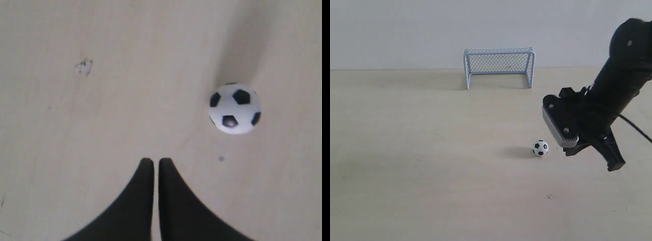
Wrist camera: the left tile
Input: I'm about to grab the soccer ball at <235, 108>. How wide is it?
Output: Something like 3.3cm.
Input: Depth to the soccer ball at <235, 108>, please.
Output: It's roughly 15.9cm from the lens.
